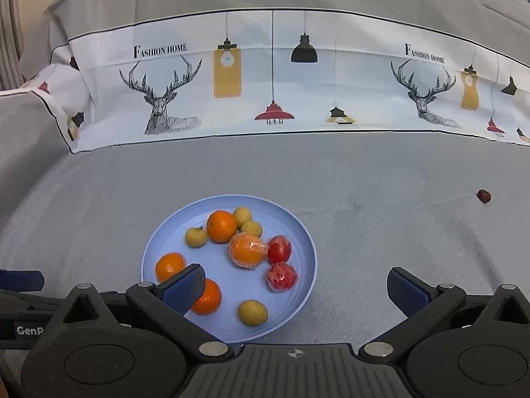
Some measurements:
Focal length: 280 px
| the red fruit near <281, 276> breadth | 3.1 centimeters |
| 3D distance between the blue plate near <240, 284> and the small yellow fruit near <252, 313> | 5.1 centimeters |
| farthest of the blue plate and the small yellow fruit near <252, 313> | the blue plate |
